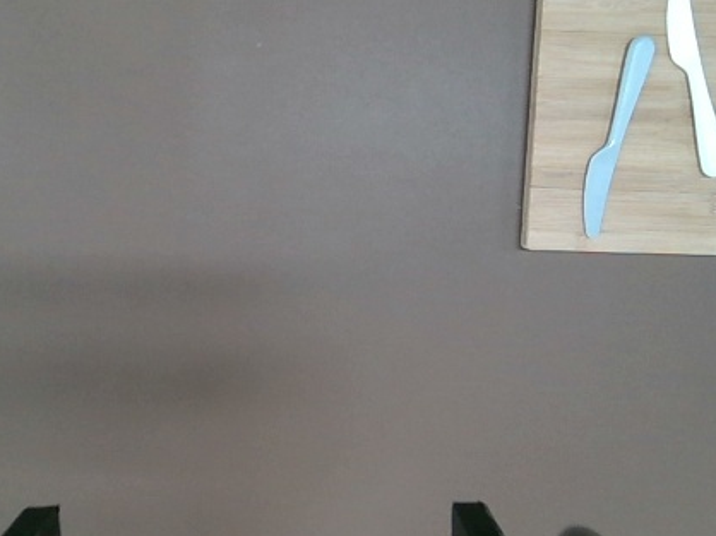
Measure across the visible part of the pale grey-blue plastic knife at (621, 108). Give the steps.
Actual span ≈ 17.2 cm
Opposite edges: (584, 230), (643, 37)
Apparent span = √((643 − 584)² + (230 − 37)²) = 202 px
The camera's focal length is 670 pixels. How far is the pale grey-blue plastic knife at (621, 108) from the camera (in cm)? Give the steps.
Depth = focal length × actual span / apparent span = 670 × 17.2 / 202 = 57.0 cm
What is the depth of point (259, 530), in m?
0.634
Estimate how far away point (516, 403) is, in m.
0.617
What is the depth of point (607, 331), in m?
0.607
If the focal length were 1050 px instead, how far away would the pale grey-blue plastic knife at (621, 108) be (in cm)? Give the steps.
Depth = focal length × actual span / apparent span = 1050 × 17.2 / 202 = 89.4 cm
